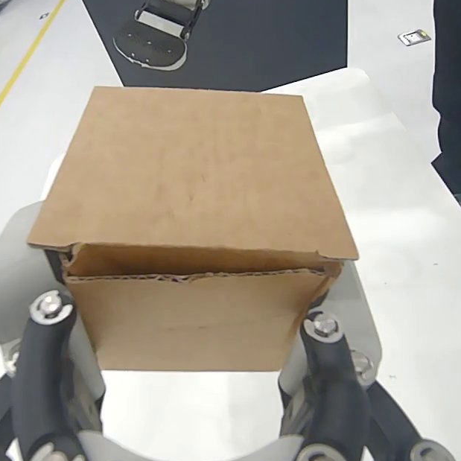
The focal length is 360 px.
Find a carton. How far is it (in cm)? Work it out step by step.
Pixel: (189, 178)
Edges: (32, 226), (352, 235)
Size in the image = √((352 − 32)² + (235 − 226)²) = 320 px
True size ≈ 8.7 cm
Depth = focal length × true size / size in the image = 360 × 8.7 / 320 = 9.8 cm
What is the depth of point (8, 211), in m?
1.813
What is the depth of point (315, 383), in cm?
8.2
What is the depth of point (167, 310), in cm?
10.5
